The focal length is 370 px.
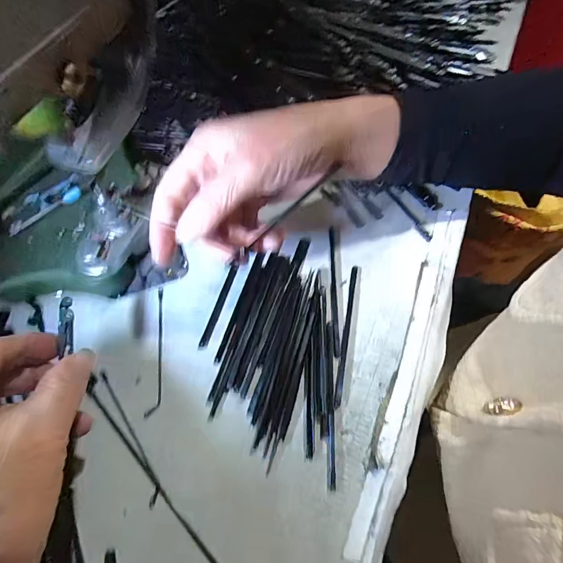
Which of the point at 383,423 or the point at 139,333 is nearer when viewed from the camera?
the point at 383,423

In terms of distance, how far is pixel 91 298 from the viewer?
26.1 centimetres

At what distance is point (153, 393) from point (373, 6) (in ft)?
1.391

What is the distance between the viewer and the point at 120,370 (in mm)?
241

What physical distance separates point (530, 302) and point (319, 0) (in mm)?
368

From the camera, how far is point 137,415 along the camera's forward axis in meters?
0.227

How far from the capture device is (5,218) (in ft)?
0.858

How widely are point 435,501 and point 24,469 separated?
1.019ft

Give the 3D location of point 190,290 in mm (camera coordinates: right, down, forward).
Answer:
(-66, 6, 264)

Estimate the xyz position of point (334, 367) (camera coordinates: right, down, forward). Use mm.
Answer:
(35, 56, 238)

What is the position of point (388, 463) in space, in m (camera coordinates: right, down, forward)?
(0.061, 0.103, 0.207)

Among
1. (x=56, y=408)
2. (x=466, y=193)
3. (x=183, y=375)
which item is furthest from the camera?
(x=466, y=193)

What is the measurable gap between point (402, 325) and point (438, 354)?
0.094ft

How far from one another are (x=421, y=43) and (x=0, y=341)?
0.415 meters

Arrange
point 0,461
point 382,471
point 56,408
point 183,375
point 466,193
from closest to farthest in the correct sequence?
point 0,461 → point 56,408 → point 382,471 → point 183,375 → point 466,193

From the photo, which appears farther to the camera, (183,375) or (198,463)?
(183,375)

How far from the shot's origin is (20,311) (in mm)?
258

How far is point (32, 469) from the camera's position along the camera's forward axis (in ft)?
0.439

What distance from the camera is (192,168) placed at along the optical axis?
21.2 centimetres

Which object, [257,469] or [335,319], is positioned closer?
[257,469]

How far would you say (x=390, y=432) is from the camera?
8.40 inches

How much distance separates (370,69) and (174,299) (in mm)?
259

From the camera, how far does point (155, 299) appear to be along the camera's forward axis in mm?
262
